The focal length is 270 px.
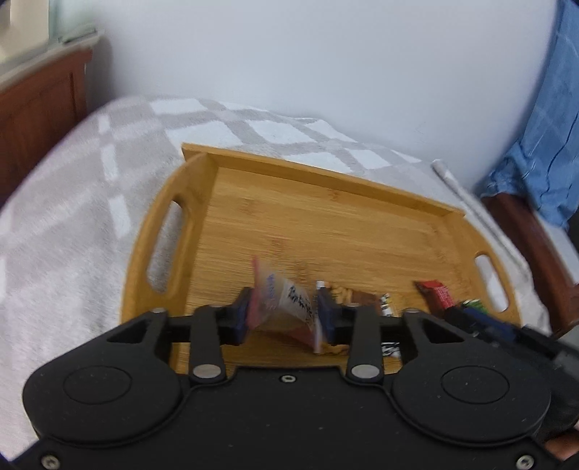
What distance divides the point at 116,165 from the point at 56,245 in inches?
4.65

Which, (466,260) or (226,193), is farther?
(466,260)

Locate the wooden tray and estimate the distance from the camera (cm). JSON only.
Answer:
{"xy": [326, 217], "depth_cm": 26.0}

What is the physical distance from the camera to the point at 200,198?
22.3 cm

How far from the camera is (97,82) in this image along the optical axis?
406 millimetres

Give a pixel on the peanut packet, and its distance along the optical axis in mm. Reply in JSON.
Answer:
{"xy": [286, 302], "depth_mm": 135}

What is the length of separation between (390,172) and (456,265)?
199 millimetres

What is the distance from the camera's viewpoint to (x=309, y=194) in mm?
277

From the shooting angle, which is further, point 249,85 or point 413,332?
point 249,85

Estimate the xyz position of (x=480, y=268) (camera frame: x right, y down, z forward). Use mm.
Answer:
(266, 55, 301)

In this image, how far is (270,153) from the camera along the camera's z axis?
33.3 cm

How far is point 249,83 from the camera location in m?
0.453

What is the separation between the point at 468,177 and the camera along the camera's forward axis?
599 mm

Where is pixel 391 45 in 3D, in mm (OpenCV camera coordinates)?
(191, -337, 385)

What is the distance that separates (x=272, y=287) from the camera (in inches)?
5.22

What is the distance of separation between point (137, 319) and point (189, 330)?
2.0 centimetres

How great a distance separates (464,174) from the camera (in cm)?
59.3

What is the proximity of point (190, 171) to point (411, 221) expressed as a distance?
0.248m

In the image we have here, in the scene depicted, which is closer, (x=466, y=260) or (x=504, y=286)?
(x=504, y=286)
